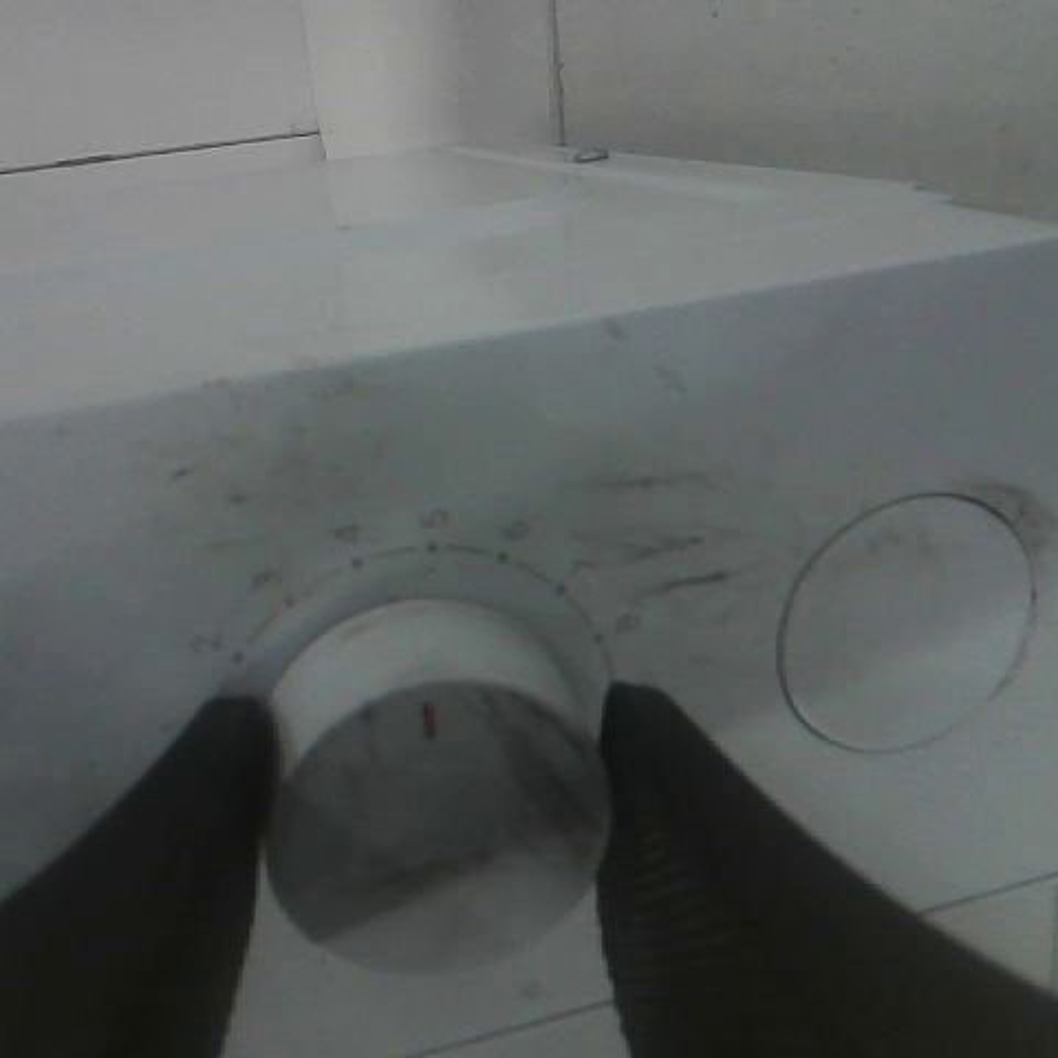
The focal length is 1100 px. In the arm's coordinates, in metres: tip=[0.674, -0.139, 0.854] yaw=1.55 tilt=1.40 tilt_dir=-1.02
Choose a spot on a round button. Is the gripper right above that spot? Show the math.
Round button: pixel (909, 622)
Where the gripper would land: (424, 772)
Gap right in the picture ≈ -0.009 m (measured parallel to the ground, though from here the point appears right of the landing spot)
Gap up in the picture ≈ -0.004 m
Picture right, in the arm's axes = (cos(yaw), sin(yaw)) = (cos(1.55), sin(1.55)) = (0.021, 1.000)
Picture up, in the arm's axes = (-sin(yaw), cos(yaw)) = (-1.000, 0.021)
Move = gap right × picture right + gap up × picture up = -0.009 × (0.021, 1.000) + (-0.004) × (-1.000, 0.021) = (0.004, -0.009) m
Target = tip + move = (0.674, -0.139) + (0.004, -0.009) = (0.678, -0.148) m
Length of the move = √(0.004² + (-0.009)²) = 0.010 m
Lined up (within 0.02 m)? 0.010 < 0.02, so yes
